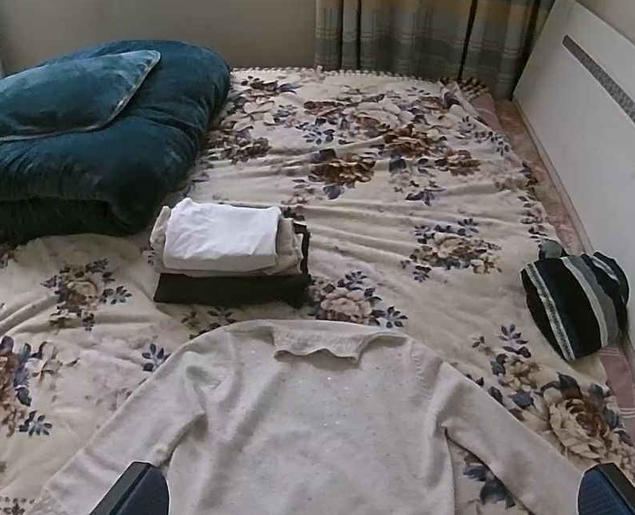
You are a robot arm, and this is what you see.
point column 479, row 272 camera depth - 85.3 centimeters
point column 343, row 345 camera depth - 71.5 centimeters
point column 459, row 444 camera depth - 60.1 centimeters
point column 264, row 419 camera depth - 63.5 centimeters
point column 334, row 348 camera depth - 70.8 centimeters
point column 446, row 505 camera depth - 53.6 centimeters
